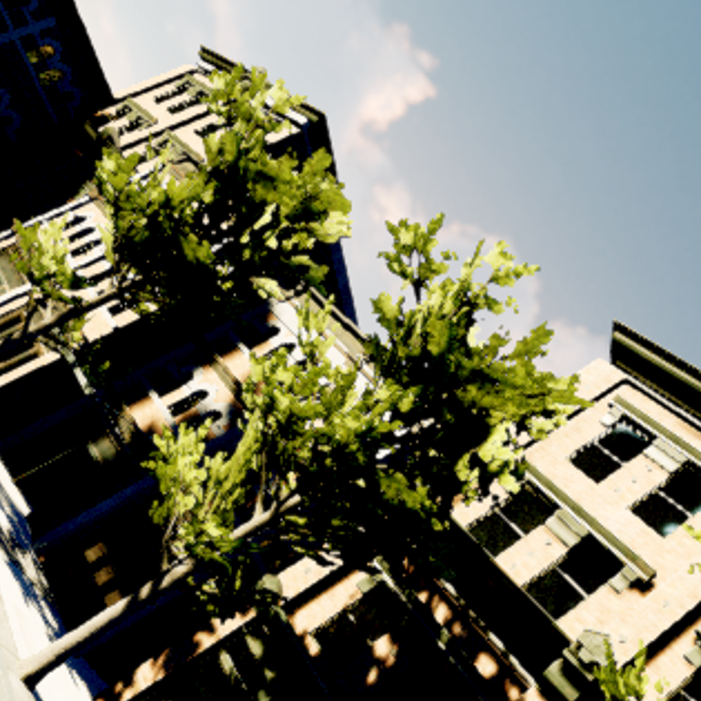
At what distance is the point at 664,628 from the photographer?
42.5 ft

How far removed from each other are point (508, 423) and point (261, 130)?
946 centimetres

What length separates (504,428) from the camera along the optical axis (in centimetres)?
1098

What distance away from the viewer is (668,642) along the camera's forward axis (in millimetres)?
12994

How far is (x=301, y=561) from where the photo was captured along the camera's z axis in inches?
605

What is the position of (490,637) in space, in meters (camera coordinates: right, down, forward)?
(2.72, 5.57, 13.44)

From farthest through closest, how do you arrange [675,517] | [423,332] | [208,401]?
[208,401]
[675,517]
[423,332]

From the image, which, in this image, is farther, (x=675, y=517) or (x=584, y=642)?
(x=675, y=517)

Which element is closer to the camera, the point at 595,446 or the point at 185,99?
the point at 595,446

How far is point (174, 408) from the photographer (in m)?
19.4

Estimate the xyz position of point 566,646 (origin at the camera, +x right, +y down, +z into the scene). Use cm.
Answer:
(396, 544, 1271)

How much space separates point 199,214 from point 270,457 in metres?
6.27

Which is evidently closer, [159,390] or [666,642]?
[666,642]

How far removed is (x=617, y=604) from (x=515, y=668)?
7.94 ft

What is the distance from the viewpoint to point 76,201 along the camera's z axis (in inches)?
993

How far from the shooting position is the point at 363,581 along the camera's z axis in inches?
589

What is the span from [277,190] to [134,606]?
30.2 feet

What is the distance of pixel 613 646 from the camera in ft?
40.0

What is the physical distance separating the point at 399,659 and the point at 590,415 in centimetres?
753

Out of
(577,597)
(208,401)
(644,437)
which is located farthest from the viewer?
(208,401)

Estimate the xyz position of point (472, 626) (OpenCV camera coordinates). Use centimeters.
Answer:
(245, 552, 1387)

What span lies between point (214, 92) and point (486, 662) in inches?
546

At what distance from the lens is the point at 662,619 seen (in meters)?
13.1
